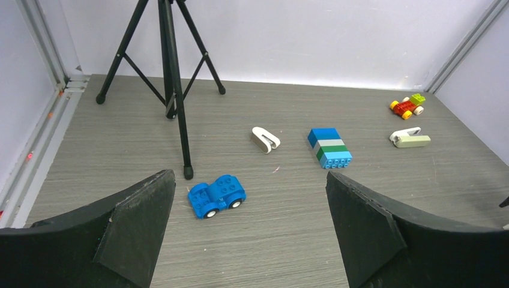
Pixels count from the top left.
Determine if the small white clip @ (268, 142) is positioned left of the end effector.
no

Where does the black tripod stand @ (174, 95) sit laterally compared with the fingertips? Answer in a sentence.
To line the gripper up with the black tripod stand @ (174, 95), it needs to move 5.2 in left.

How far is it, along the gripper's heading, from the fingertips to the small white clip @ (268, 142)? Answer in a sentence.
Looking down the gripper's axis, the fingertips are behind the small white clip @ (268, 142) by 11.3 in.

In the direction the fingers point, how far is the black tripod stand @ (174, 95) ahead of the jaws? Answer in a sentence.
Projected onto the approach axis, the distance from the fingertips to the black tripod stand @ (174, 95) comes to 10.5 in.

